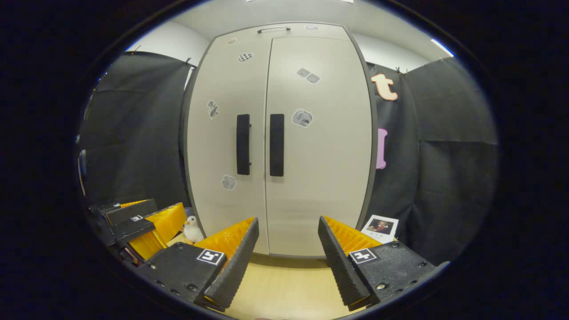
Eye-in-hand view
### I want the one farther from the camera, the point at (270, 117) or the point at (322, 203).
the point at (322, 203)

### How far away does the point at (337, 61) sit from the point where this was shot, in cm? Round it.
24 cm

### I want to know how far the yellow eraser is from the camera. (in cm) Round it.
I can't see the yellow eraser here.

